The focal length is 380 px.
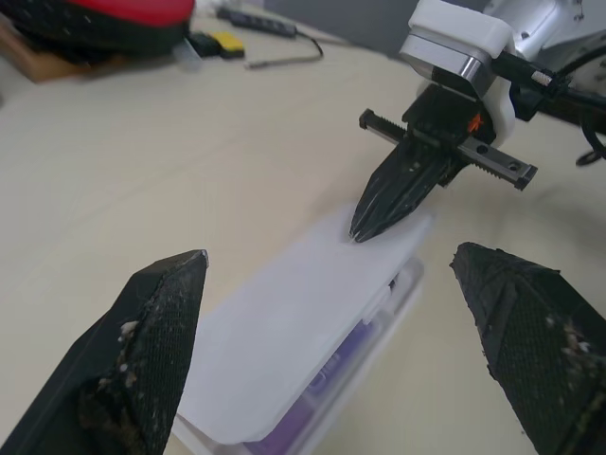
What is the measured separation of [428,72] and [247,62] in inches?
17.64

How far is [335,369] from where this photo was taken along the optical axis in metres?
0.233

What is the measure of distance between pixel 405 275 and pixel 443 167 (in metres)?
0.089

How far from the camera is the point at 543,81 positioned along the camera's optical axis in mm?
180

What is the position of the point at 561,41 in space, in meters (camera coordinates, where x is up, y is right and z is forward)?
(0.123, 0.168, 0.241)

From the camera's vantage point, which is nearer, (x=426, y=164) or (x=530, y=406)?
(x=530, y=406)

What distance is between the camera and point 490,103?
0.231 meters

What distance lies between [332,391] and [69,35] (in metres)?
0.461

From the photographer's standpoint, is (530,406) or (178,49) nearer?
(530,406)

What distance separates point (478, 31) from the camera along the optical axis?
0.177m

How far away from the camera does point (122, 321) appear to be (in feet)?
0.207

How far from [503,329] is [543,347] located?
0.013m

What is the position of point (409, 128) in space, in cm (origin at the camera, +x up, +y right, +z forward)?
(6.8, 7.1, 25.0)

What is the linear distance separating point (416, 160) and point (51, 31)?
1.377 feet

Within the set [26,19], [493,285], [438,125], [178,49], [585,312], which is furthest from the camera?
[178,49]

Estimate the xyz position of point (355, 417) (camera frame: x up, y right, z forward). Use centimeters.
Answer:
(-11.0, 3.1, 21.7)

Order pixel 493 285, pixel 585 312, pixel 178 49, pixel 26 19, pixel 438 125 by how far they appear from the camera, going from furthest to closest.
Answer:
1. pixel 178 49
2. pixel 26 19
3. pixel 438 125
4. pixel 493 285
5. pixel 585 312

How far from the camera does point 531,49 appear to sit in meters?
0.234

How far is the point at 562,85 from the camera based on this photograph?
0.590 ft

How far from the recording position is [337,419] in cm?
21.5

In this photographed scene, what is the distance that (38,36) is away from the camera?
1.434 feet

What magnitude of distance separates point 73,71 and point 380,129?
1.382 feet

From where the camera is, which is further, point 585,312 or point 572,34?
point 572,34
